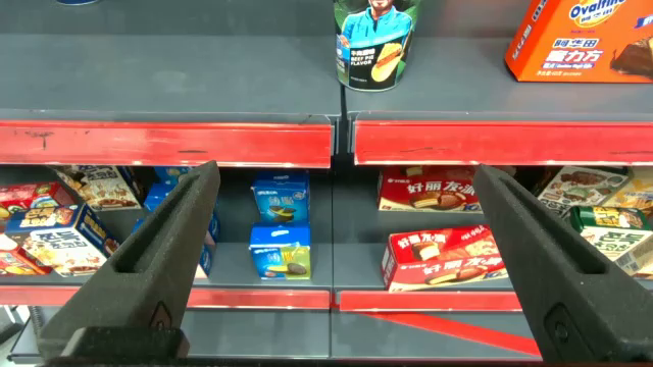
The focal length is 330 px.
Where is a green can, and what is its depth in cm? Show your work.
Location: (377, 46)
Opposite edges: (336, 45), (409, 45)
Size in the image = 409 - 336 = 73 px
Physical size ≈ 6.3 cm
Depth = focal length · physical size / size in the image = 330 · 6.3 / 73 = 28.5 cm
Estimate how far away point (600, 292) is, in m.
0.071
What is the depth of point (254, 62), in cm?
33.2
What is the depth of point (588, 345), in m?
0.069
